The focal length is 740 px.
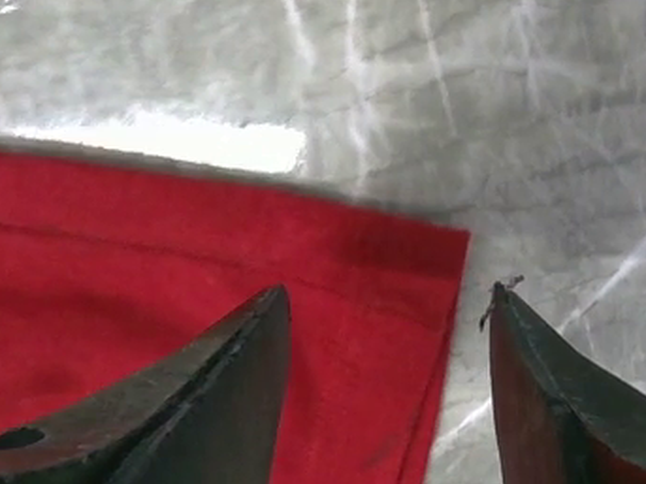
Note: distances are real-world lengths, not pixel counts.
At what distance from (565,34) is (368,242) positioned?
0.203ft

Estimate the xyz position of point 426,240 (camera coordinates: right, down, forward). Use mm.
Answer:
(23, 0, 164)

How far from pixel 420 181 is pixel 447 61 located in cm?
2.7

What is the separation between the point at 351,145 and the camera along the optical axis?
0.517 feet

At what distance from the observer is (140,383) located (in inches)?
3.95

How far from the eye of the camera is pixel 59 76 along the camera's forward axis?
16.5 cm

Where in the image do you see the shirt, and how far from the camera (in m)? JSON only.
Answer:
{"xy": [78, 274], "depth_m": 0.189}

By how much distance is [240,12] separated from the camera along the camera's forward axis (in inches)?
5.85

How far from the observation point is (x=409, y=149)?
0.155 metres

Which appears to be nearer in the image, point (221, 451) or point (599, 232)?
point (221, 451)

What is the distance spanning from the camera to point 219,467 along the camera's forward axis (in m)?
0.101

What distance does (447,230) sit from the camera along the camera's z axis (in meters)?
0.162

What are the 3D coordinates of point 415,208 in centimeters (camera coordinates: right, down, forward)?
(2.0, -0.7, 16.1)

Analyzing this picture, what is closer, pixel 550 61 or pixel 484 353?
pixel 550 61

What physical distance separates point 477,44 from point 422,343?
73 millimetres

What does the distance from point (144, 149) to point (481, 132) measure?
2.94 inches

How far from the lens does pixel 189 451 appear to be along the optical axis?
88 mm
